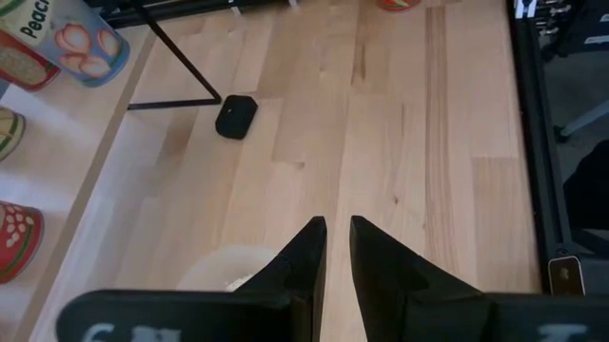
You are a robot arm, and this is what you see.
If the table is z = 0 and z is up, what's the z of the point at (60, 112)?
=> 148mm
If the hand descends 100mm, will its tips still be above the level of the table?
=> yep
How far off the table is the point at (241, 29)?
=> 0mm
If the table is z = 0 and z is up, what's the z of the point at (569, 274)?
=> 40mm
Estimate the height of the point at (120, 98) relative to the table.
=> 148mm
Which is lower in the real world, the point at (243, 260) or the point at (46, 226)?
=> the point at (243, 260)
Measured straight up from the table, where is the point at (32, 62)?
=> 173mm
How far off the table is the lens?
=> 336mm
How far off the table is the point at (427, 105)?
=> 0mm
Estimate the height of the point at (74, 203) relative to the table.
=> 147mm
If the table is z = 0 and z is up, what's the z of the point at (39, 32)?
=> 215mm
